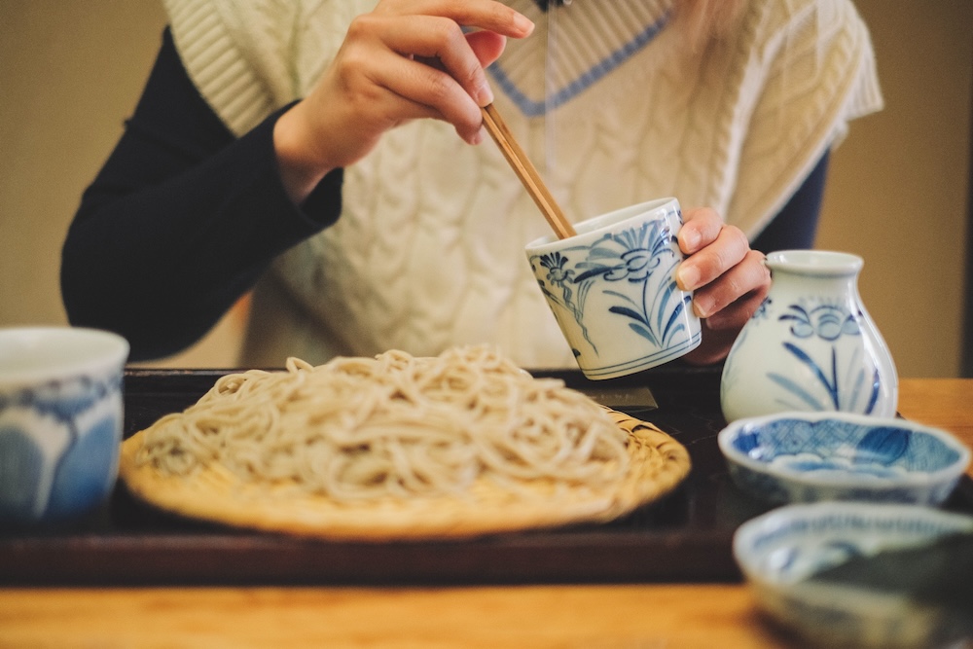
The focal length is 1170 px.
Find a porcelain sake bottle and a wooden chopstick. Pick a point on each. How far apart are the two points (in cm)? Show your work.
Porcelain sake bottle: pixel (810, 343), depth ≈ 50.8 cm
Wooden chopstick: pixel (526, 172), depth ≈ 57.9 cm
Gap across the image ≈ 14.6 cm
Depth gap = 57.9 − 50.8 = 7.1 cm
Distance = √(gap across the image² + depth gap²) = √(14.6² + 7.1²) = 16.2 cm
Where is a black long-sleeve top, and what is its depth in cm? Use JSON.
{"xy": [219, 216], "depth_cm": 67.9}
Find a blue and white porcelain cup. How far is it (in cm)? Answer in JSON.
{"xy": [619, 290], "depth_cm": 52.1}
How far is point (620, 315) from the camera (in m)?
0.53
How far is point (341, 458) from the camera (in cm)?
45.4
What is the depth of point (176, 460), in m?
0.48
